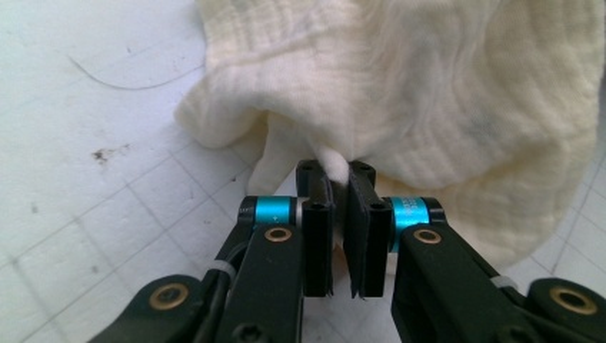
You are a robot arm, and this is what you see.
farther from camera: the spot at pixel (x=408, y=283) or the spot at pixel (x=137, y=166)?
The spot at pixel (x=137, y=166).

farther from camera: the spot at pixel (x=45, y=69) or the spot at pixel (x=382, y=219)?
The spot at pixel (x=45, y=69).

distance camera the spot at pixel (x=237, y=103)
10.4 cm.

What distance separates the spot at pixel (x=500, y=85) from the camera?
9.6 cm.

